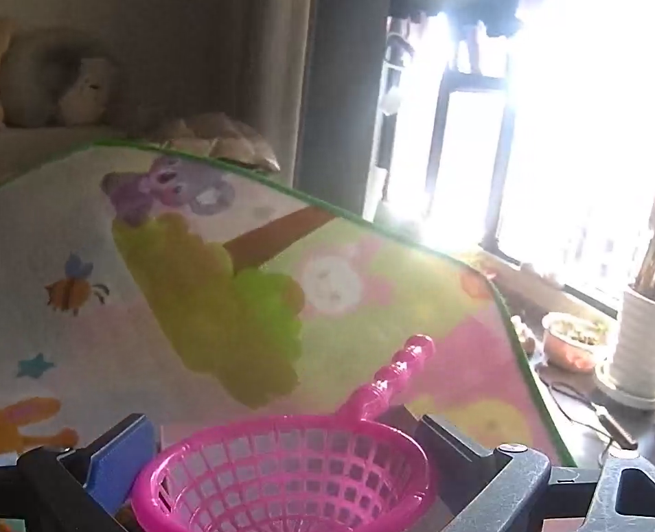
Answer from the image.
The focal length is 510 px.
Q: depth of the spot at pixel x=96, y=407
A rough figure will do.
A: 0.4 m
Q: depth of the spot at pixel x=514, y=243
A rough figure will do.
A: 2.8 m
Q: depth of the spot at pixel x=116, y=12
A rough figure will do.
A: 1.2 m
